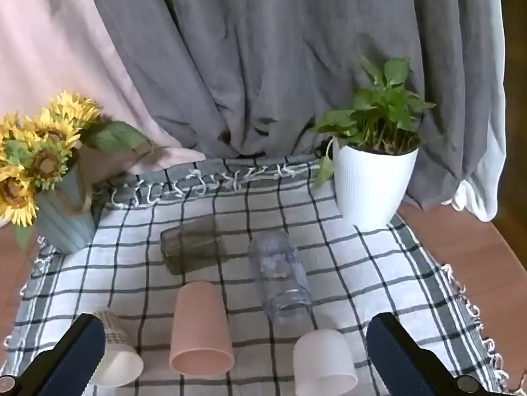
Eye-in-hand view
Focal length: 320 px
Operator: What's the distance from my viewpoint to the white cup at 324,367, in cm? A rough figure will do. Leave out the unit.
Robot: 30
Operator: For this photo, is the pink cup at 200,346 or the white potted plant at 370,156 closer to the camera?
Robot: pink cup
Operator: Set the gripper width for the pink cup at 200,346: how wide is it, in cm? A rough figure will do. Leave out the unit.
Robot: 7
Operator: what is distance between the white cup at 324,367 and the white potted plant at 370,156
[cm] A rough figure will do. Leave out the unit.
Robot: 29
